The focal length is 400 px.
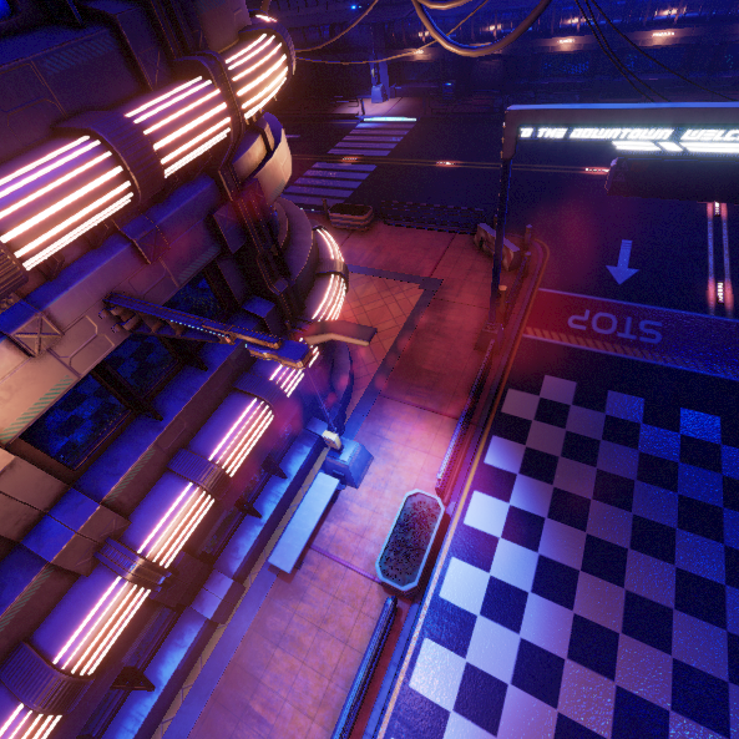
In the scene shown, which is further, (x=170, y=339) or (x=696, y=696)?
(x=696, y=696)

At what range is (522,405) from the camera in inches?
482

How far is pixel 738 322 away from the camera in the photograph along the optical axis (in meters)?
12.9

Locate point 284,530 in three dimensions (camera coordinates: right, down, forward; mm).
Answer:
(-2269, 4309, 10758)

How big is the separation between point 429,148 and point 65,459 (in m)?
25.7

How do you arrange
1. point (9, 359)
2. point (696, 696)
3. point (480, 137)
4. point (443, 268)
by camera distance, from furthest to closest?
point (480, 137) > point (443, 268) > point (696, 696) > point (9, 359)

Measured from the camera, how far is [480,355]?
13.5 meters

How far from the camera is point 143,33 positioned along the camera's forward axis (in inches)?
188

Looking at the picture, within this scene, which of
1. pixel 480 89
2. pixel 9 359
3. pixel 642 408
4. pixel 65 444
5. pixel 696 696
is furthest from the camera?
pixel 480 89

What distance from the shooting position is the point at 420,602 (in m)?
9.23

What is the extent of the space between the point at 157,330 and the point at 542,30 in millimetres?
32134

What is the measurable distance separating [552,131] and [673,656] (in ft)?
35.9

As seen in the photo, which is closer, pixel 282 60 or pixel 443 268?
pixel 282 60

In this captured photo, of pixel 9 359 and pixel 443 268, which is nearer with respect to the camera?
pixel 9 359

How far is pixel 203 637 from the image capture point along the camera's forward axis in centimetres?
918

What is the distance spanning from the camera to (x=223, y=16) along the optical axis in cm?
589

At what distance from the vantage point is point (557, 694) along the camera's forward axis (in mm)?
7985

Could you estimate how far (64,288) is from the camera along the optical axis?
16.0 feet

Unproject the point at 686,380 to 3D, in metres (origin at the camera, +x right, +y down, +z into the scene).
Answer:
(9.44, 0.33, 11.88)

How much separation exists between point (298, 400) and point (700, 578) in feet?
32.7

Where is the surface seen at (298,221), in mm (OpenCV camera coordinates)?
(-1844, -3866, 10343)

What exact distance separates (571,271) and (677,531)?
9.98 m

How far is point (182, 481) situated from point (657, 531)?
10.5 m
